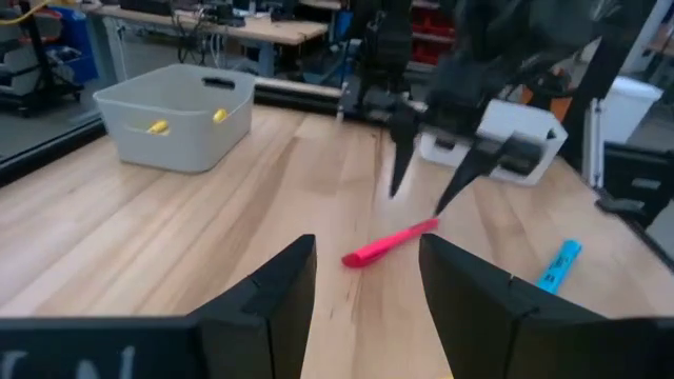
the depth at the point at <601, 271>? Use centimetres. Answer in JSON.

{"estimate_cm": 35.7}

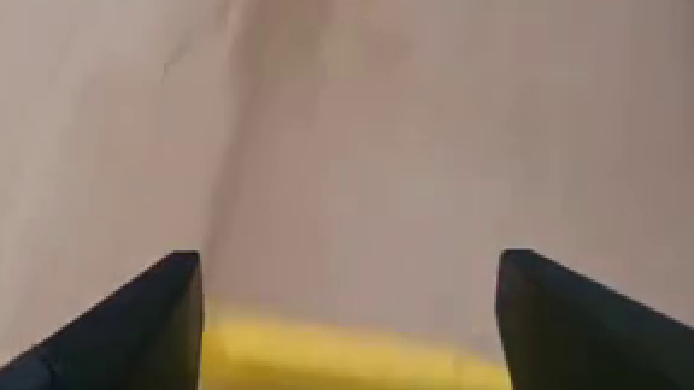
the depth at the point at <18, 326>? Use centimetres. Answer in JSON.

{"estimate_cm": 17.8}

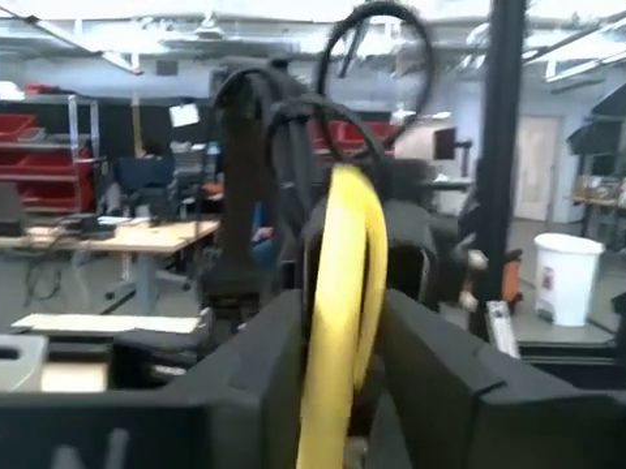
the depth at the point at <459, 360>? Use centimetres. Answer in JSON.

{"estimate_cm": 6.8}

